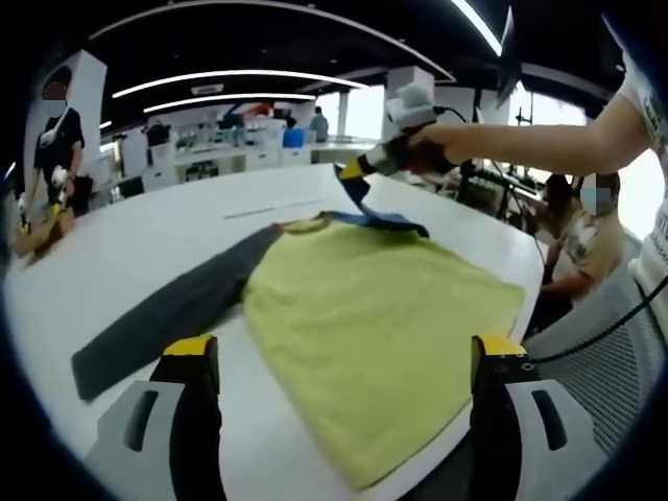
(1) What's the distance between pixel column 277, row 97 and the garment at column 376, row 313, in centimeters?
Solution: 724.9
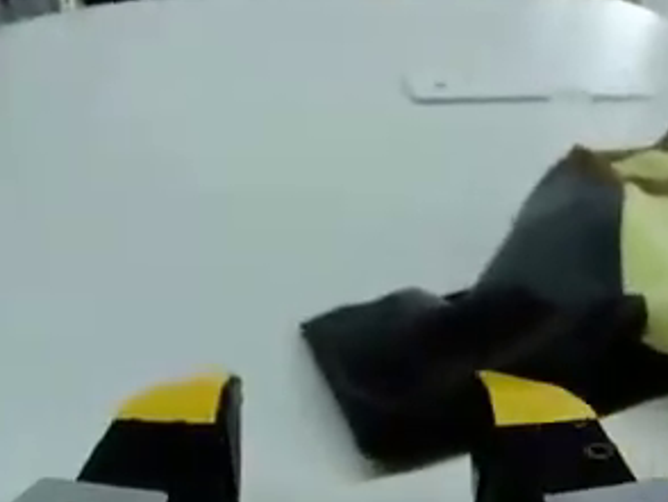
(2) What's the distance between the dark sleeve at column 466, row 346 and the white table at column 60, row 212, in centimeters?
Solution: 24.0
